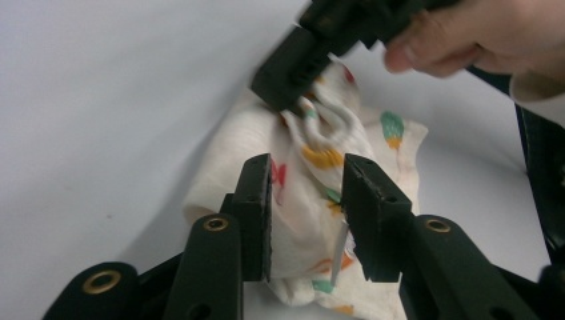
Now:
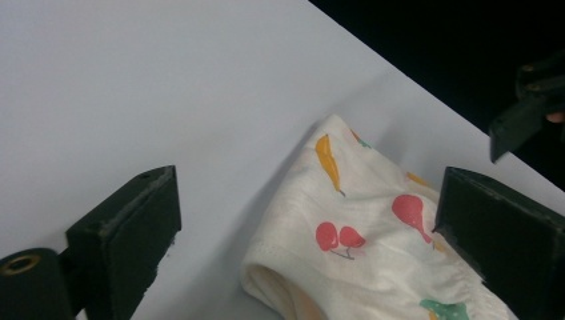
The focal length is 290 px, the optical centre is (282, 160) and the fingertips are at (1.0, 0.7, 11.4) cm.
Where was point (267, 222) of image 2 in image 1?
[205, 164]
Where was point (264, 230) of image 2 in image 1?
[203, 171]
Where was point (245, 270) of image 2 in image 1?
[184, 211]
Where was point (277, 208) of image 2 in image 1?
[215, 149]
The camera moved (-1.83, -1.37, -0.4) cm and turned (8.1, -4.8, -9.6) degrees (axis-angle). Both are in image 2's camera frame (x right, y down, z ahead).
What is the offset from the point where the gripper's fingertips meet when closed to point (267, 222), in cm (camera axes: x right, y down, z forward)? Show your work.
Same point in image 1: (205, 164)
Lens distortion: small
Corrected for the turn = (205, 164) rotated by (-8.1, 4.8, 9.6) degrees = (227, 194)
Disparity in x = 227 - 267 = -40 px
Pixels from centre = 227 - 282 = -55 px
Depth = (focal length * move right - pixels from centre * move ahead) / disparity = (290 * (-1.83) - (-55) * (-0.4)) / (-40) = (-530.7 - 22) / (-40) = -552.7 / (-40) = 13.8 cm
Right of the camera = (x - centre x) * depth / focal length = (267 - 282) * 13.8 / 290 = -0.7 cm
Down from the camera = (y - centre y) * depth / focal length = (222 - 160) * 13.8 / 290 = 3.0 cm
Offset = (right, down, depth) - fingertips = (-0.7, 3.0, 13.8) - (1.0, 0.7, 11.4) = (-1.7, 2.3, 2.4) cm
Between the fingers? no
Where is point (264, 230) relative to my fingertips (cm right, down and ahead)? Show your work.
Same point in image 1: (203, 171)
Lens distortion: small
Corrected for the turn = (203, 171) rotated by (-8.1, 4.8, 9.6) degrees = (224, 200)
Disparity in x = 224 - 264 = -40 px
Pixels from centre = 224 - 282 = -58 px
Depth = (focal length * move right - pixels from centre * move ahead) / disparity = (290 * (-1.83) - (-58) * (-0.4)) / (-40) = (-530.7 - 23.2) / (-40) = -553.9 / (-40) = 13.8 cm
Right of the camera = (x - centre x) * depth / focal length = (264 - 282) * 13.8 / 290 = -0.9 cm
Down from the camera = (y - centre y) * depth / focal length = (230 - 160) * 13.8 / 290 = 3.3 cm
Offset = (right, down, depth) - fingertips = (-0.9, 3.3, 13.8) - (1.0, 0.7, 11.4) = (-1.9, 2.6, 2.4) cm
Between the fingers? no
